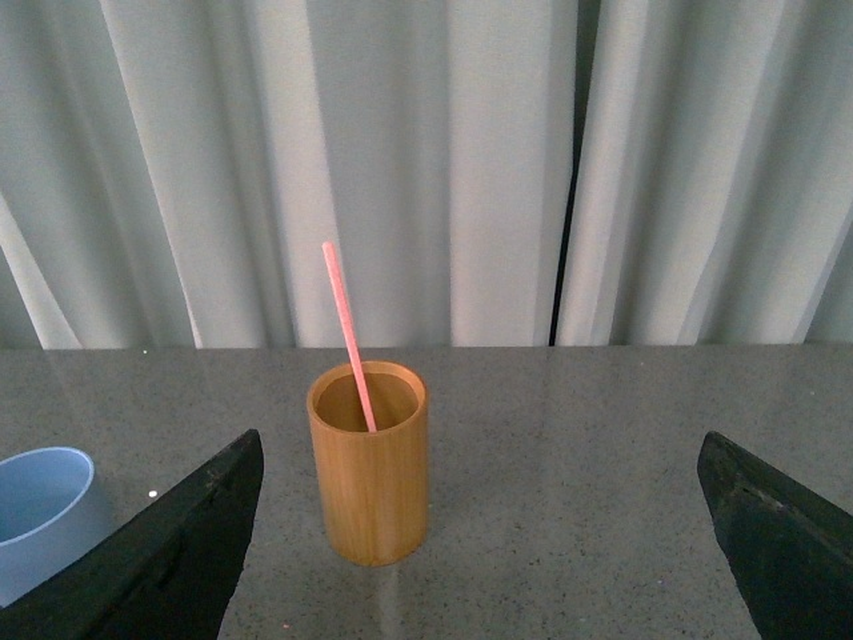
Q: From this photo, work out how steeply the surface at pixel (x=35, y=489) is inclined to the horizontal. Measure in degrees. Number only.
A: 81
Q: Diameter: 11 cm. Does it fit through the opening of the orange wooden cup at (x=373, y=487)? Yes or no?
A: no
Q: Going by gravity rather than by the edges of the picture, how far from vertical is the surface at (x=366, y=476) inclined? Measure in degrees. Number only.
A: 1
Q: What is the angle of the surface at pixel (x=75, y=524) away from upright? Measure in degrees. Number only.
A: 6
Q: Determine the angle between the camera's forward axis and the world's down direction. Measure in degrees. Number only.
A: 61
